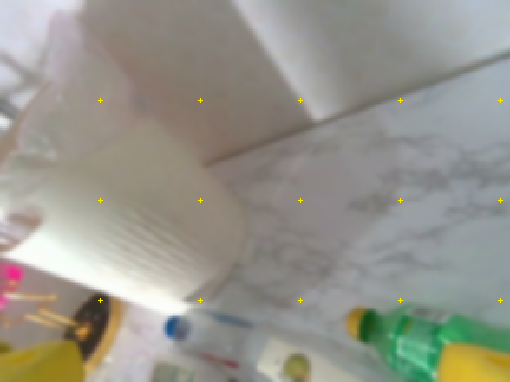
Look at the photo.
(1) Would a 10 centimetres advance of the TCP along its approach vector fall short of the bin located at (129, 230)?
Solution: Yes
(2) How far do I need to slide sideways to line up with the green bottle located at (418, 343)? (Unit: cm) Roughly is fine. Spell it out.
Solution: Right eleven centimetres
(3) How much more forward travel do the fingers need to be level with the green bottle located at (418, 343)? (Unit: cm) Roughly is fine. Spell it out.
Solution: Thirteen centimetres
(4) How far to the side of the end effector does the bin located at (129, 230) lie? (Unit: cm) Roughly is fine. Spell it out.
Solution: Left fifteen centimetres
